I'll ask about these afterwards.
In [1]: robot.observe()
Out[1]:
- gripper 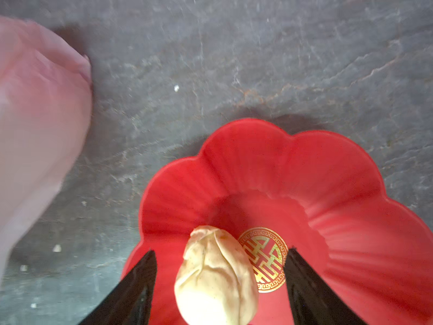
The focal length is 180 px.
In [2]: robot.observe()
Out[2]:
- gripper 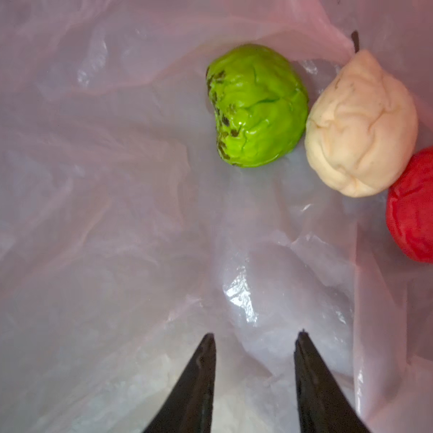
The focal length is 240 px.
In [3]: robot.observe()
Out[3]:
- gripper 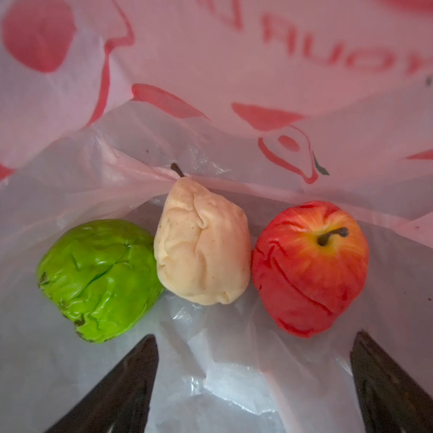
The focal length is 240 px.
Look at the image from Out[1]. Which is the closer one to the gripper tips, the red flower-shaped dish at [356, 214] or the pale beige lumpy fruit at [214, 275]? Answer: The pale beige lumpy fruit.
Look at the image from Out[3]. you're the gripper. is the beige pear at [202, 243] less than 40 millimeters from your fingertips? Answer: No.
